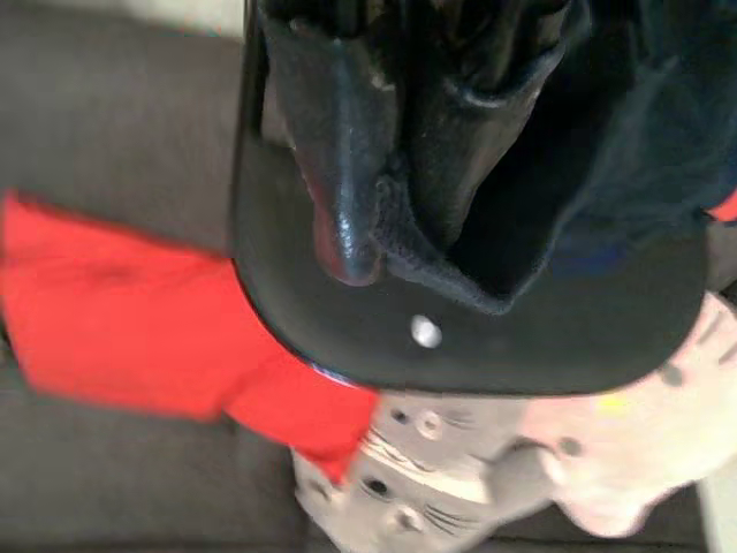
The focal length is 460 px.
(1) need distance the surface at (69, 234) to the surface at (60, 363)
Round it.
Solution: 18 cm
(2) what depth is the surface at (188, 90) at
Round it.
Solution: 54 cm
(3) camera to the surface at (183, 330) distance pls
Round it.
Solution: 59 cm
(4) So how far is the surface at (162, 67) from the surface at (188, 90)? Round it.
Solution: 4 cm
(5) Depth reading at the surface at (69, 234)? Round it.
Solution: 55 cm
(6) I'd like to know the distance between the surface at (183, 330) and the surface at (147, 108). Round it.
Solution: 27 cm
